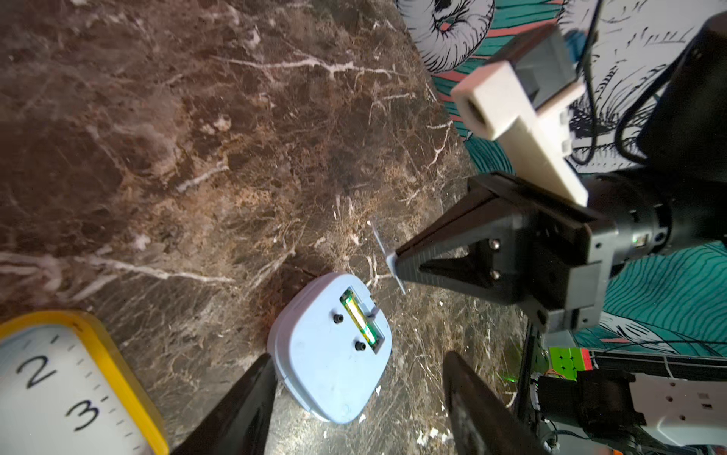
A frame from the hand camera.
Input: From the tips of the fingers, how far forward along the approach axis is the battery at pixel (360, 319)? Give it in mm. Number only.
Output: 93
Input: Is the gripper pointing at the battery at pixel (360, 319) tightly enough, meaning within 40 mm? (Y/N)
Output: N
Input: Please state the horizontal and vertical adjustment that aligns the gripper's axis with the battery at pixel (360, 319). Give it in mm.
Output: right: 3, down: 77
